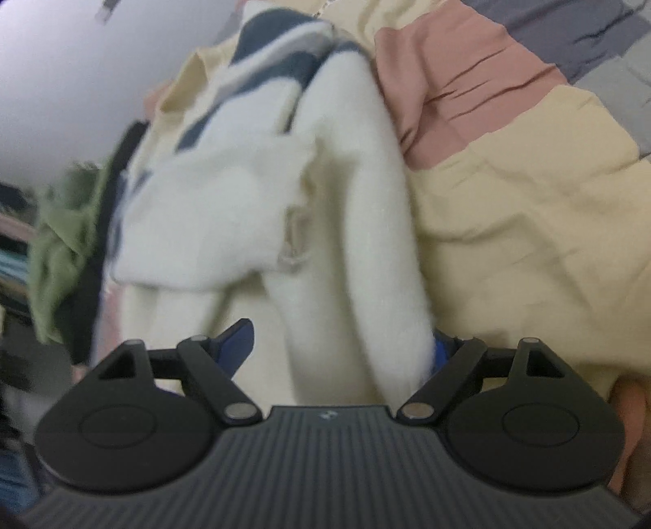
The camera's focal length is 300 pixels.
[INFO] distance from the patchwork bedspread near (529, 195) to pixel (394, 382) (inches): 5
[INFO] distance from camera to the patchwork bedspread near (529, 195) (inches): 5
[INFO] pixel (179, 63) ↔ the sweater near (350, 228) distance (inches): 72
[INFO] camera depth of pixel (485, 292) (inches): 6
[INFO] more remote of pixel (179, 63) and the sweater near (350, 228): pixel (179, 63)
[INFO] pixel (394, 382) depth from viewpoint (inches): 5
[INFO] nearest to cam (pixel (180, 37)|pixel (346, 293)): pixel (346, 293)
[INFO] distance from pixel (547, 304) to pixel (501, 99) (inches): 5
